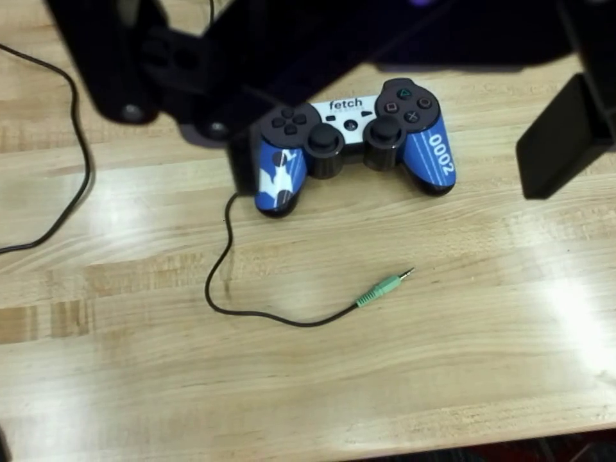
**Question:** the depth at the green audio plug at pixel [380, 290] in millimeters? Number only.
**Answer:** 290

**Question:** Give me the depth of the gamepad at pixel [348, 118]. (Unit: millimeters) Number only.
**Answer:** 303

**Question:** What's the camera depth reading for the spot at [597, 311] in millimeters? Number only.
**Answer:** 298

**Question:** Looking at this photo, what's the depth of the spot at [552, 271] in millimeters? Number only.
**Answer:** 306

**Question:** The spot at [497, 141]: less than 510 mm from camera? Return a boolean.
**Answer:** true

**Question:** Under 100 mm from the camera, the spot at [602, 268]? Return a boolean.
**Answer:** false

